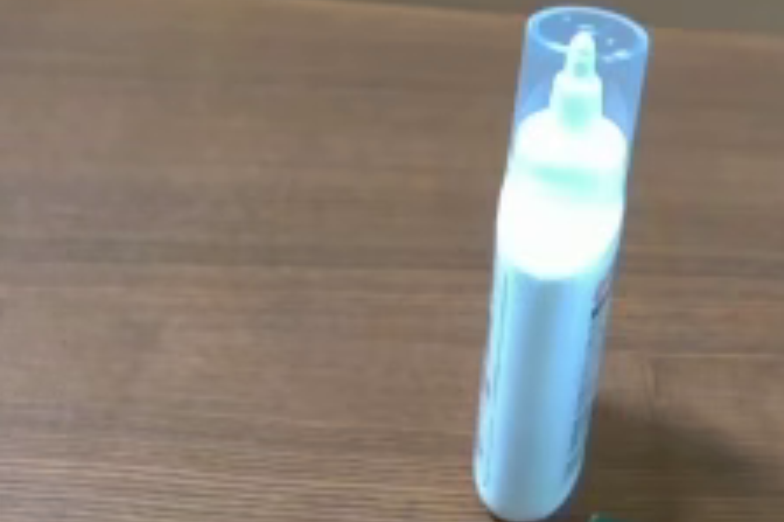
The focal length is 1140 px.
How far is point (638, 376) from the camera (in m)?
0.380
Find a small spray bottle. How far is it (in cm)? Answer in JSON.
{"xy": [558, 190], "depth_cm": 27.2}
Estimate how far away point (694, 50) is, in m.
0.615
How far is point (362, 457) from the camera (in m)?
0.336
